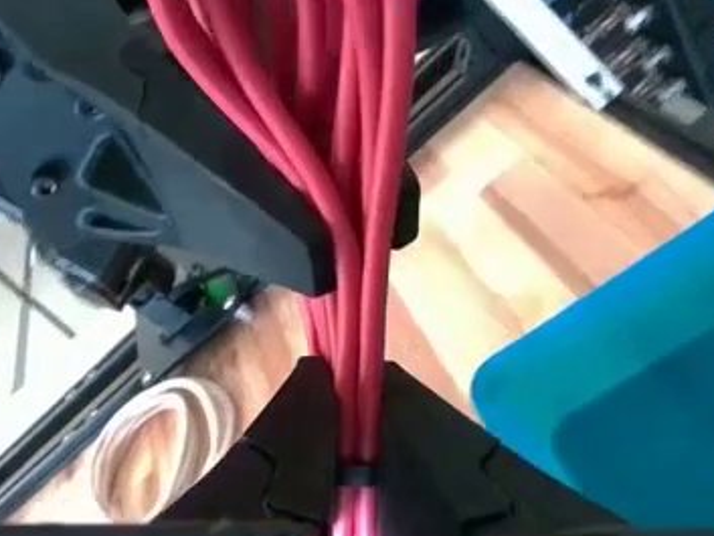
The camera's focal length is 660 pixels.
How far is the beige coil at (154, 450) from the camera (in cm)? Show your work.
Actual span ≈ 15.0 cm
Edges: (98, 507), (218, 387)
Apparent span = √((218 − 98)² + (507 − 387)²) = 170 px
Depth = focal length × actual span ÷ apparent span = 660 × 15.0 ÷ 170 = 58.2 cm
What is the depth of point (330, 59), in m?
0.092
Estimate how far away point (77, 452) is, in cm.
65.8
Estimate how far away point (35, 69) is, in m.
0.113
